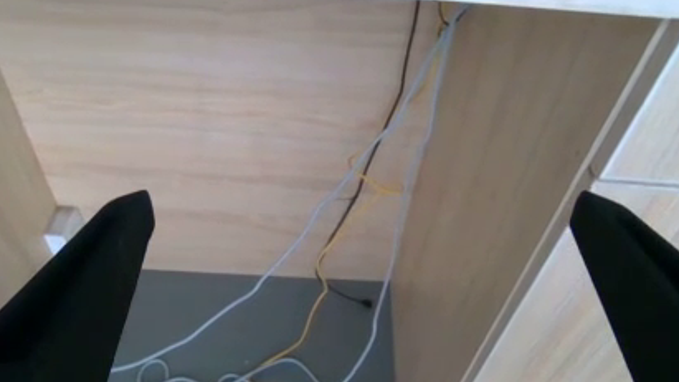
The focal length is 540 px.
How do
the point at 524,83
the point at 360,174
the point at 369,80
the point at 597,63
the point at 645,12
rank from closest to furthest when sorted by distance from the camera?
the point at 645,12 < the point at 597,63 < the point at 524,83 < the point at 369,80 < the point at 360,174

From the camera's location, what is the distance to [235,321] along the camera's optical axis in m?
1.282

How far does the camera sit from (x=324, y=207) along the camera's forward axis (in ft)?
3.948

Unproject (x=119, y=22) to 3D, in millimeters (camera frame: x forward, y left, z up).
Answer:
(927, 356, 273)

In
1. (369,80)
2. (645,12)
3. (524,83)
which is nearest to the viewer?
(645,12)

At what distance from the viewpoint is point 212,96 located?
101.8 centimetres

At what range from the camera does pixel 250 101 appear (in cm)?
102.4

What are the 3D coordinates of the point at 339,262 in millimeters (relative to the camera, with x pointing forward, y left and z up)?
(1328, -3, -172)

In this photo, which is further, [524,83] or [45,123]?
[45,123]

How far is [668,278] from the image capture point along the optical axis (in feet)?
0.308

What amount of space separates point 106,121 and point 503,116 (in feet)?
2.461

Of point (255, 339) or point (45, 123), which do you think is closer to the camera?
point (45, 123)

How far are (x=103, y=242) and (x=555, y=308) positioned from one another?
52.7 cm

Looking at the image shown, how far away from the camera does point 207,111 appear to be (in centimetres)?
104.2

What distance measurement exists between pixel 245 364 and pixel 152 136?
1.728 feet

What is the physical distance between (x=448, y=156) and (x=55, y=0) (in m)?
0.671

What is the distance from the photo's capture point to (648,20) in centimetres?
36.9

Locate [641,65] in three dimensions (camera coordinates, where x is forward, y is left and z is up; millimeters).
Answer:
(375, -197, 81)

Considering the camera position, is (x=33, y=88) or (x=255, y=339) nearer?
(x=33, y=88)

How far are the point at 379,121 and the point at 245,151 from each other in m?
0.270

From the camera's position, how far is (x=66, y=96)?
1027mm

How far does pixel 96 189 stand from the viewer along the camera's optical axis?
3.907 feet

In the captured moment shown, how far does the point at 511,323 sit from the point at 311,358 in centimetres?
72.8
